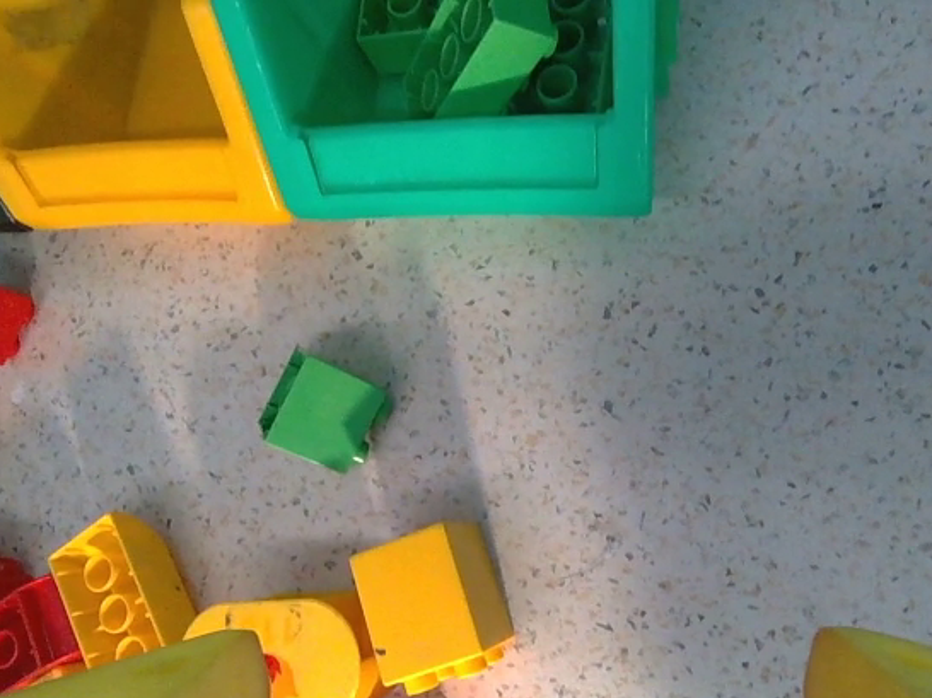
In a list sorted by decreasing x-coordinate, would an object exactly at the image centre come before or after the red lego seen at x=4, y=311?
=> before
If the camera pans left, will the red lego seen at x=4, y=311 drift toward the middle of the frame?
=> yes
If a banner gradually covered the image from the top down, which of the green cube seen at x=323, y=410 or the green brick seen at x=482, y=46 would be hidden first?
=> the green brick
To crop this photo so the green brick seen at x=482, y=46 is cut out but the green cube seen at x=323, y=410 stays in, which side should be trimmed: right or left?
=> right
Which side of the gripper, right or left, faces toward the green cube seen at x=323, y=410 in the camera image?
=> left
